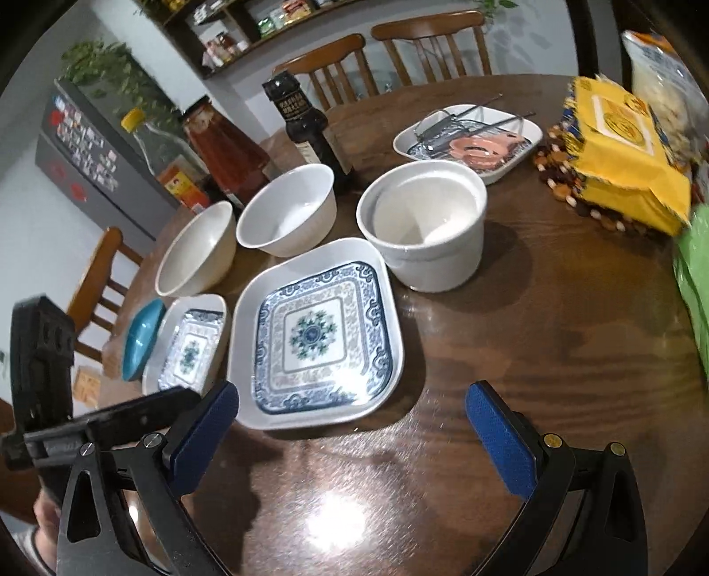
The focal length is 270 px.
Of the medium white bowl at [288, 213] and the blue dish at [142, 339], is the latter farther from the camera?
Yes.

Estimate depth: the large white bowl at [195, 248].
Around 33.2cm.

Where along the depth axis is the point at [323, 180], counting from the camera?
Around 25.4cm.

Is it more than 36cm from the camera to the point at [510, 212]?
No.

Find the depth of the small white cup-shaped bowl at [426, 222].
Around 19.2cm.

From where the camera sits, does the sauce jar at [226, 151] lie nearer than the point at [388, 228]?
No.

